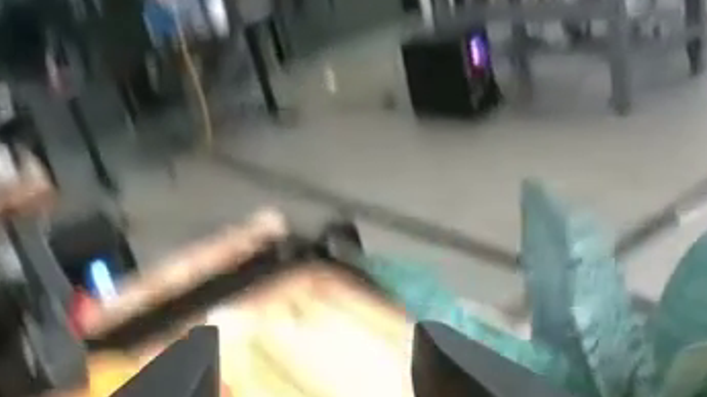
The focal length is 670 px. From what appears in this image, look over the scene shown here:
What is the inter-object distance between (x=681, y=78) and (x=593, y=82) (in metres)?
0.326

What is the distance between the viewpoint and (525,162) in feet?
8.363

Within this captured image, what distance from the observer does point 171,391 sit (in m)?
0.077

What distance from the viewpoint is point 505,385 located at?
0.272ft

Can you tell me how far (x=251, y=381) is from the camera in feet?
1.589

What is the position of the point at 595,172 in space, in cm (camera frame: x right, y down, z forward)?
(81.0, -8.2, 240.4)

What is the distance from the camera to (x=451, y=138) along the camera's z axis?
2.831m

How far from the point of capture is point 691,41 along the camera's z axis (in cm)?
319.2

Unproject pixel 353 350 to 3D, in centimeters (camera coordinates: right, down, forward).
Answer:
(-0.1, 11.4, 50.0)

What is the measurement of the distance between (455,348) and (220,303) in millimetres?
507

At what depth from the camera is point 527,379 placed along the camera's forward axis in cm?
8.6

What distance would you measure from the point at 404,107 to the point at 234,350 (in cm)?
276.9

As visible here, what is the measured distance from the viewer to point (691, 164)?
2335 millimetres

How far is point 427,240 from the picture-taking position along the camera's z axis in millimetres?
2207

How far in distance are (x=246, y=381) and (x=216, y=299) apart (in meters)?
0.120

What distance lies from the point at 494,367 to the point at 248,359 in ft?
1.452

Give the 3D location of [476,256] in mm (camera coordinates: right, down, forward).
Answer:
(365, 180, 2088)
